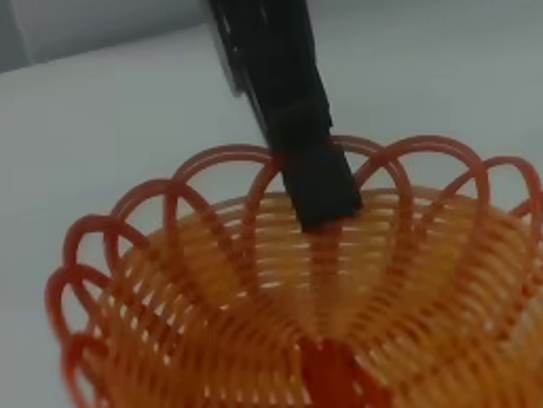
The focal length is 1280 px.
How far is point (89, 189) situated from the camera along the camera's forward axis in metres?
0.61

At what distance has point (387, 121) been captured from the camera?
617mm

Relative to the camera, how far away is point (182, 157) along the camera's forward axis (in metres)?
0.62

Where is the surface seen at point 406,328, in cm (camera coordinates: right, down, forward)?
(3.8, 3.5, 35.7)

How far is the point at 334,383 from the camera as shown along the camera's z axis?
353 mm

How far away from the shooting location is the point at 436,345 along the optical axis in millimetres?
351

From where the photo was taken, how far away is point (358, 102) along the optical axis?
25.62 inches

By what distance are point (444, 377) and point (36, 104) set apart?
45.1cm

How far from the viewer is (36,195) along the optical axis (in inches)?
24.13

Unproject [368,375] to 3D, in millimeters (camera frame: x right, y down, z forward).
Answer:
(27, 48, 354)

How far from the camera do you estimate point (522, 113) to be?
0.59 m

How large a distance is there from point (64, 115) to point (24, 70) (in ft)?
0.35

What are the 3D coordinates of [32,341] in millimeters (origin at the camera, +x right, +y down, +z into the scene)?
(-86, 50, 474)

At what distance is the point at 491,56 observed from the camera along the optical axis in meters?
0.68
